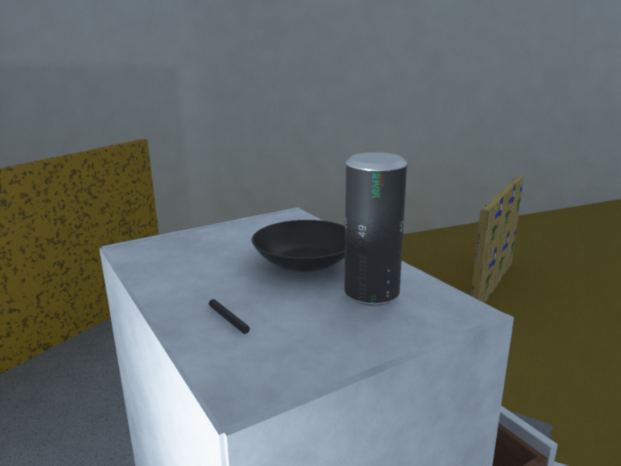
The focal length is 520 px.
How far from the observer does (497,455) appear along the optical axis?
2.214 ft

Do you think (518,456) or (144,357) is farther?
(518,456)

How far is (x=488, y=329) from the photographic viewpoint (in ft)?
1.47

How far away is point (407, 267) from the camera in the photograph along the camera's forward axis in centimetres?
56.4

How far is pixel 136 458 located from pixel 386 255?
49.2 centimetres

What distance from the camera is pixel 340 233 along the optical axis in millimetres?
604

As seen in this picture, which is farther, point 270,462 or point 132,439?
point 132,439

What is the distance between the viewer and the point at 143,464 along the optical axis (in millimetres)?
668

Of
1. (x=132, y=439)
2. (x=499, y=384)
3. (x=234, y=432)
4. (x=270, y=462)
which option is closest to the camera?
(x=234, y=432)

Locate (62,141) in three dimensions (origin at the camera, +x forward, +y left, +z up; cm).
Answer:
(260.2, 123.2, 45.3)

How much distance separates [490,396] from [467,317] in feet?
0.27

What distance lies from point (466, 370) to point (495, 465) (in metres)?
0.32

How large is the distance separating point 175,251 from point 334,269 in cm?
19.3

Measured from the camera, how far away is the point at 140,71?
262.8 cm

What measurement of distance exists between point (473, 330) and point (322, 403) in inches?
6.11

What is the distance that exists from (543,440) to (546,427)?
1.167 feet

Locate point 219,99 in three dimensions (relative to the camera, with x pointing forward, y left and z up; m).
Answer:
(2.816, 0.491, 0.720)

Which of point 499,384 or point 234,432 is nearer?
point 234,432

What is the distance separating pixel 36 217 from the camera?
3.599 ft

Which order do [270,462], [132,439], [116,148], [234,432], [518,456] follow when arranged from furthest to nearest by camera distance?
[116,148] → [132,439] → [518,456] → [270,462] → [234,432]

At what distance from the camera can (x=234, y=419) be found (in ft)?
1.13

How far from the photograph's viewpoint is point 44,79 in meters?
2.49

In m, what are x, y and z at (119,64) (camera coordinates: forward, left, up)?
(2.584, 0.941, 0.829)
